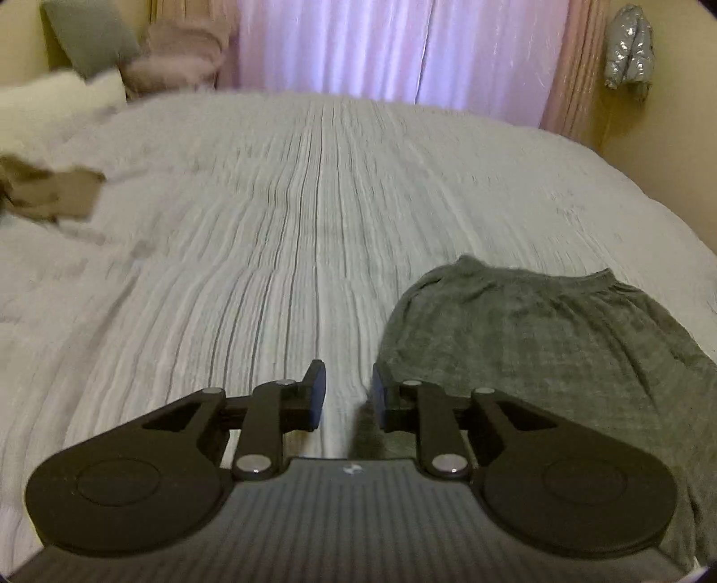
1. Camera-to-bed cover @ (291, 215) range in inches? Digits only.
14.9
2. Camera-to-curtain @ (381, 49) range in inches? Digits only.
52.9
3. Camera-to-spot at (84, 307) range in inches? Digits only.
8.1
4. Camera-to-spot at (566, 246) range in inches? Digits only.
16.9
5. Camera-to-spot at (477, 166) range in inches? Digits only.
25.2
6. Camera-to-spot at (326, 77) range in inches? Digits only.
56.0
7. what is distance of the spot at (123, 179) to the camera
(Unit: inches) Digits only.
15.0
